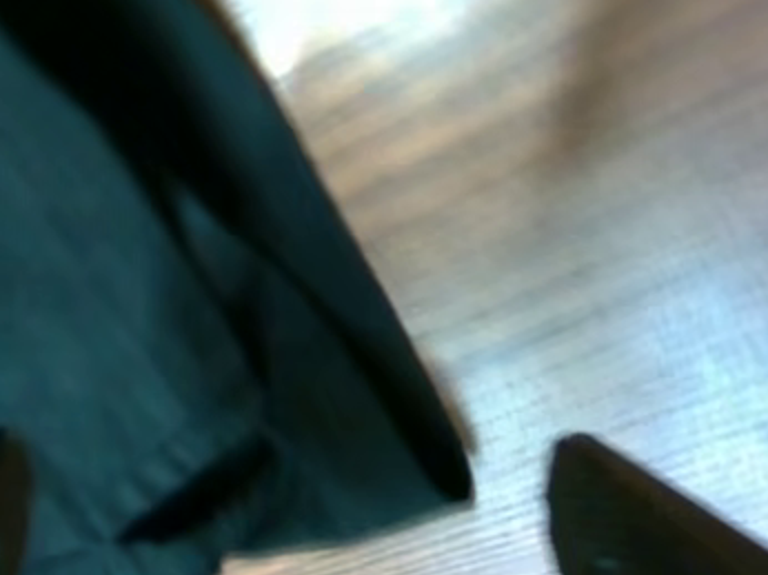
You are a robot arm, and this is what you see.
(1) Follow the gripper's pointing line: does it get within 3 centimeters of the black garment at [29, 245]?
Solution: No
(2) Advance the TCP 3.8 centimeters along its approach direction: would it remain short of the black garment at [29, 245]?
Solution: Yes
